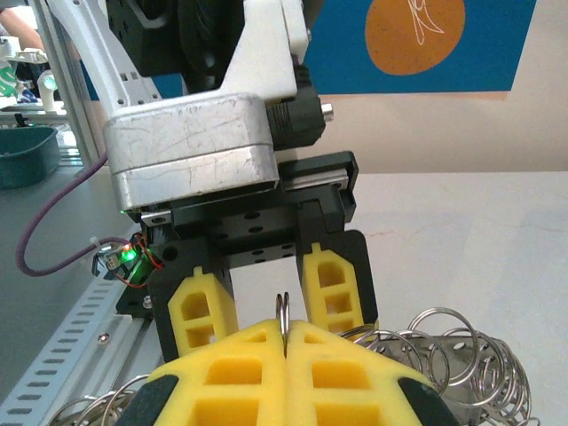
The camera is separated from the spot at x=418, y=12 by 0.558 metres.
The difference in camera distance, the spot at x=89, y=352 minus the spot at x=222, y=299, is 0.167 metres.
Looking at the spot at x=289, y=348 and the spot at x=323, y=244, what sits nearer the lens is the spot at x=289, y=348.
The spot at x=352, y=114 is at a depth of 0.641 metres.
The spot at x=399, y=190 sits 0.573 metres from the camera.
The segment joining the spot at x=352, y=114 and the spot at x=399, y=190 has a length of 0.171 metres.
